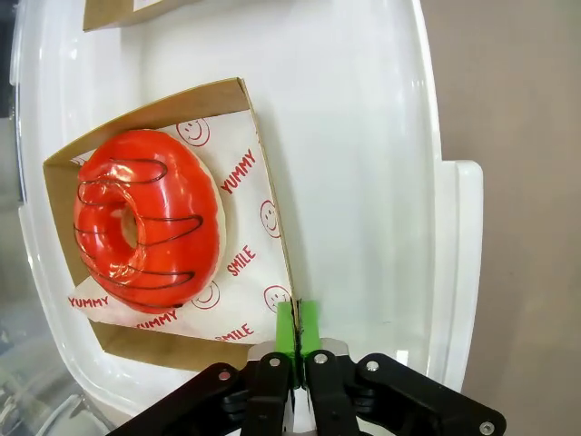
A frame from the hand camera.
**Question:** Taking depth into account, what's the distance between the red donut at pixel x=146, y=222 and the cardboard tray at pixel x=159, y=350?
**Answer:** 9.6cm

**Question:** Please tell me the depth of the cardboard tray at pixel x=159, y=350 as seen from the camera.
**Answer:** 17.9cm

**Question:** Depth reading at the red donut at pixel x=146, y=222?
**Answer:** 12.7cm

